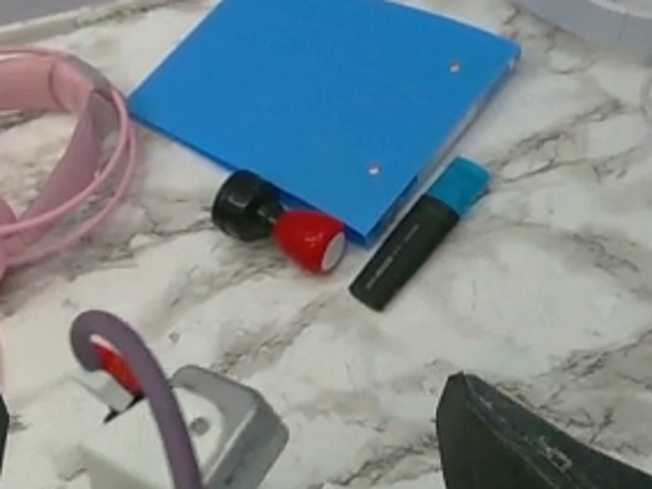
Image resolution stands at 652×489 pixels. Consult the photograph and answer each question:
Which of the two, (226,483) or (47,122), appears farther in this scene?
(47,122)

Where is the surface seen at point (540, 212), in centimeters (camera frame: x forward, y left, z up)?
(53.6, -12.3, 1.8)

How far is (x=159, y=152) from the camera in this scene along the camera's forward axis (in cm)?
61.7

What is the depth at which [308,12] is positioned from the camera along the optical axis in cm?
64.3

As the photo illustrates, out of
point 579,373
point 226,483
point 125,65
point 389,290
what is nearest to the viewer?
point 226,483

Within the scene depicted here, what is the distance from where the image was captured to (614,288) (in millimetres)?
503

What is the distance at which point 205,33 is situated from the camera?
661 millimetres

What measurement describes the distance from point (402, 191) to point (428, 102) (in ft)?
0.222

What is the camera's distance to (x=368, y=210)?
0.533m

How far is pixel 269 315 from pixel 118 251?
0.118m

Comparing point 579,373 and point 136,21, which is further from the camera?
point 136,21

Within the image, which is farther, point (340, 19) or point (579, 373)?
point (340, 19)

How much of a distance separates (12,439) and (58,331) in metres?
0.073

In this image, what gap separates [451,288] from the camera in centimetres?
52.0

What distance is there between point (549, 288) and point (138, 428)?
0.293 m

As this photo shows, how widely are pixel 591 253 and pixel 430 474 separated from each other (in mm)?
155

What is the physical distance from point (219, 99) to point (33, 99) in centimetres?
14.0

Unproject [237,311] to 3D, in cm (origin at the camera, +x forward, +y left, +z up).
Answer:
(53.9, 5.4, -4.0)

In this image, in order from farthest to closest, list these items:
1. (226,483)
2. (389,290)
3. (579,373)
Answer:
(389,290), (579,373), (226,483)

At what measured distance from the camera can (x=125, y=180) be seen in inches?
23.54

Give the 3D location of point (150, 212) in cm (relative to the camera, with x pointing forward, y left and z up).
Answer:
(59.0, 11.7, 2.1)

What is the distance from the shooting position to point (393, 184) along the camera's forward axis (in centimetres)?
54.0

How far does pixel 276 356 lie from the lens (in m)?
0.518
